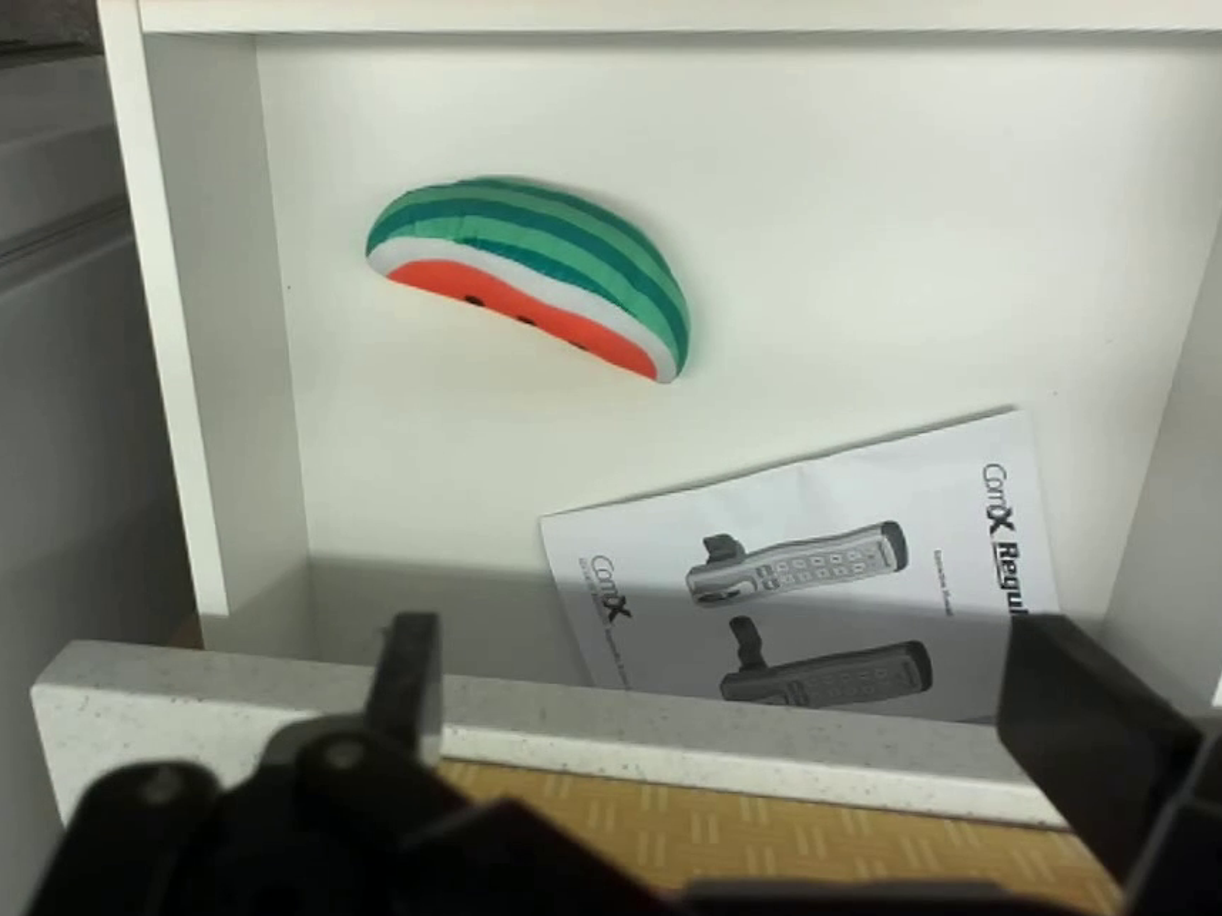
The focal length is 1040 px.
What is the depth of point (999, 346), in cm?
40.9
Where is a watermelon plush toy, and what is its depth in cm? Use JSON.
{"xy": [502, 244], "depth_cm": 39.8}
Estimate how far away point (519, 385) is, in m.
0.460
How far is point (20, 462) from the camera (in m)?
0.490
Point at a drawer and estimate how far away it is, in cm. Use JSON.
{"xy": [1046, 208], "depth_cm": 38.3}
